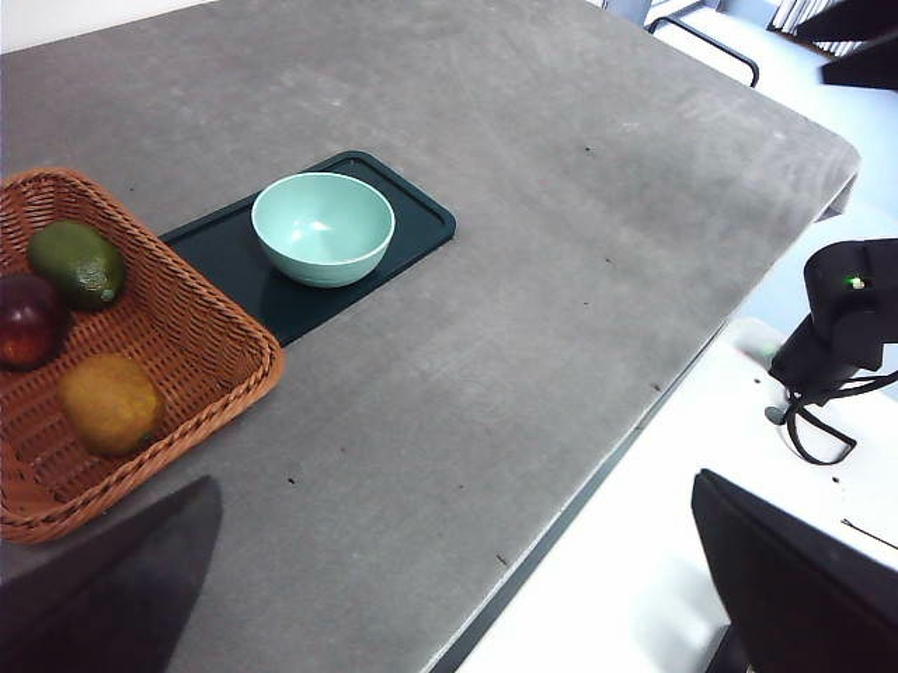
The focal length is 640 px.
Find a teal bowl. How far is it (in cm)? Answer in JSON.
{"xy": [326, 225], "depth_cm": 60.7}
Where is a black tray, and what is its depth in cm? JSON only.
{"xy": [219, 244], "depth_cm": 58.4}
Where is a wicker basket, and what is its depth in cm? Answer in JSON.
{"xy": [211, 358], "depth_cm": 48.0}
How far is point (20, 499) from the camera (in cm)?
39.6
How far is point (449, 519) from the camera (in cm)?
45.4
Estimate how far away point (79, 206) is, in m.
0.520
